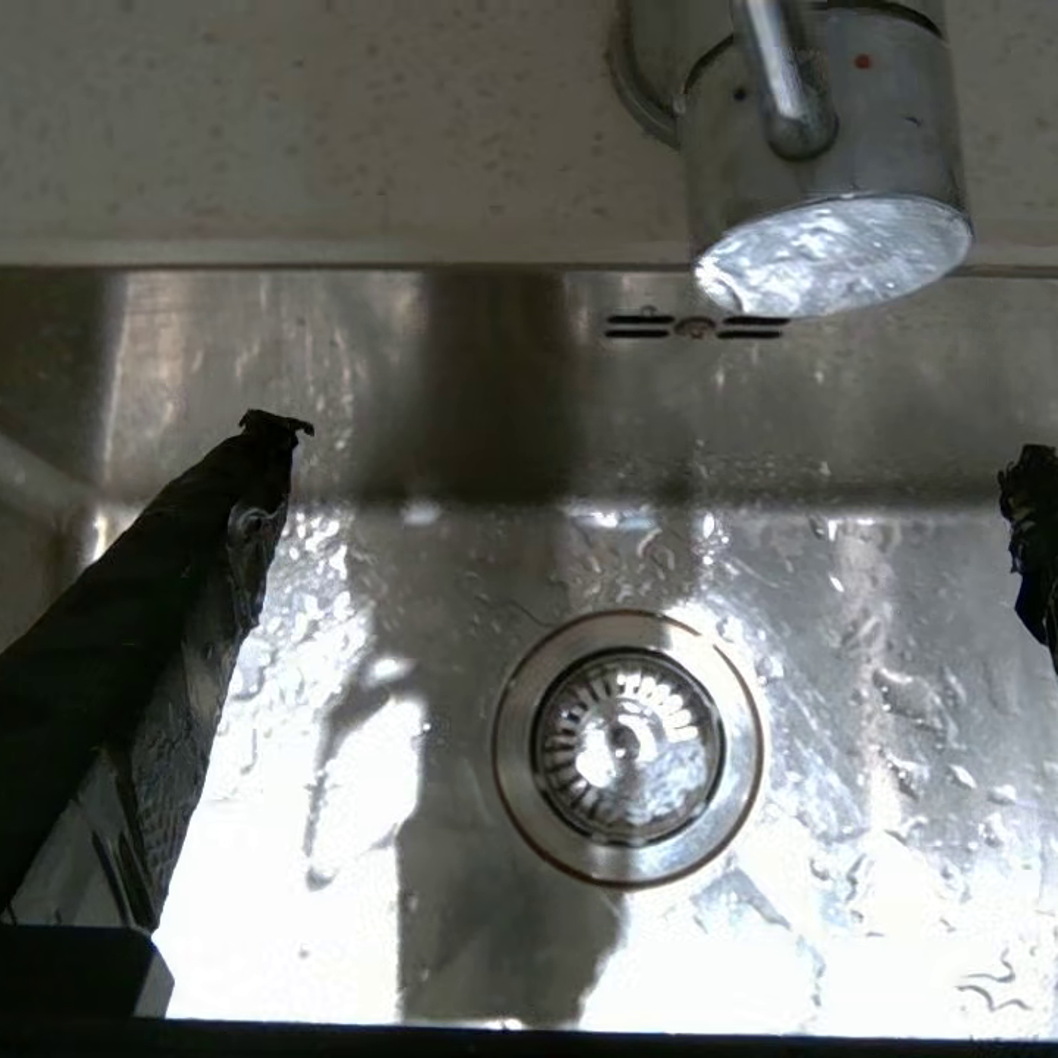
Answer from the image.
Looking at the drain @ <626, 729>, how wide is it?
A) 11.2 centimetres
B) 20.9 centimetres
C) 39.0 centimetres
A

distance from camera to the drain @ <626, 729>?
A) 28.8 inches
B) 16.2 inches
B

